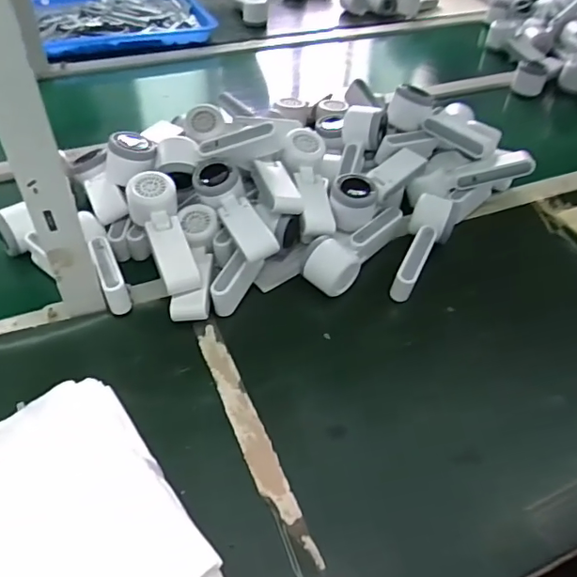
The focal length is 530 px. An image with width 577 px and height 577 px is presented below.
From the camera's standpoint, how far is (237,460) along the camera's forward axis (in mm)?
487

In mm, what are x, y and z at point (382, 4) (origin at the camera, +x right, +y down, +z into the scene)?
(233, -700, 1298)

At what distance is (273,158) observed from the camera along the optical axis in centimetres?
70.4

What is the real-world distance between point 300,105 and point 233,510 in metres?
0.658

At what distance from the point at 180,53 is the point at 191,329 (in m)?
0.815

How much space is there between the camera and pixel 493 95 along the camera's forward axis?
1061 millimetres

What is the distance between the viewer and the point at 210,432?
1.634ft

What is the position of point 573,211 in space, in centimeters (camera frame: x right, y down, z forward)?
(41.6, -11.2, 77.0)

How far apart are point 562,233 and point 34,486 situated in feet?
2.318

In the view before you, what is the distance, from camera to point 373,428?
659mm

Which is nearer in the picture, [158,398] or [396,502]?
[158,398]

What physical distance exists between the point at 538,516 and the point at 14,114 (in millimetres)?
560

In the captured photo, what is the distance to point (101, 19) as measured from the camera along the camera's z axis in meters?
1.132

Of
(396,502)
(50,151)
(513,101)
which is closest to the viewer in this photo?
(50,151)

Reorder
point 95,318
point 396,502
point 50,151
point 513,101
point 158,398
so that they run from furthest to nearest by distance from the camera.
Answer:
point 513,101 > point 396,502 > point 95,318 > point 158,398 > point 50,151

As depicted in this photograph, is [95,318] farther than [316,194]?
No

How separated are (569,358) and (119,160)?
2.094ft

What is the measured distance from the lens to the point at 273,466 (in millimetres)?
483

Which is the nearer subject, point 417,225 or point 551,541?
point 551,541

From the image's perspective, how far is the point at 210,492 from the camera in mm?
462

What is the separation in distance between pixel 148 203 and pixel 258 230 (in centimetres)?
13.8

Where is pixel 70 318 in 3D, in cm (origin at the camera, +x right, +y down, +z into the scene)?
(-24.3, 3.3, 58.8)

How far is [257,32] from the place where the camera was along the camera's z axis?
50.18 inches
